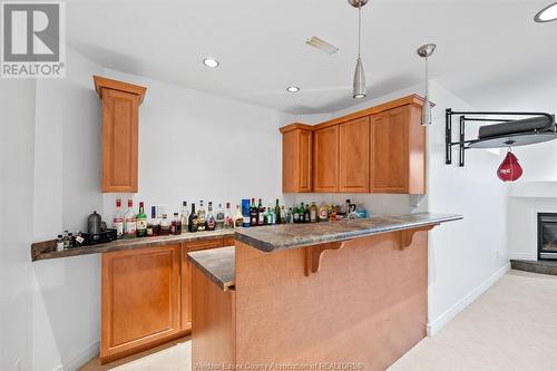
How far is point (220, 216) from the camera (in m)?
2.842
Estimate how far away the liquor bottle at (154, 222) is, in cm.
242.6
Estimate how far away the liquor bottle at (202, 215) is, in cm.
263.7
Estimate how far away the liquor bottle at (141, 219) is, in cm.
228.7
